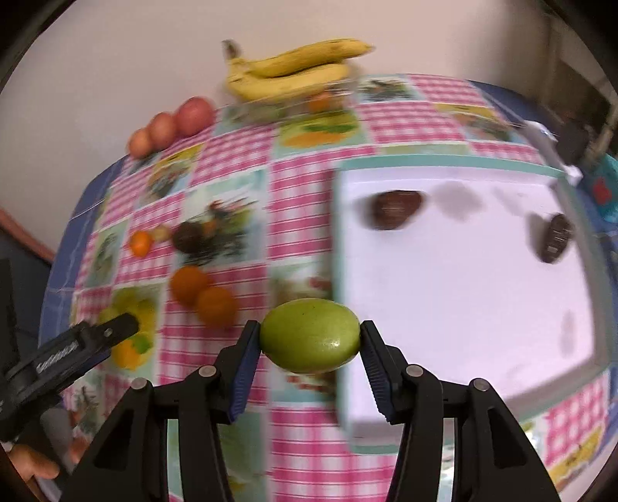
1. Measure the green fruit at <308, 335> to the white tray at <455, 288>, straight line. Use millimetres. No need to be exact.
134
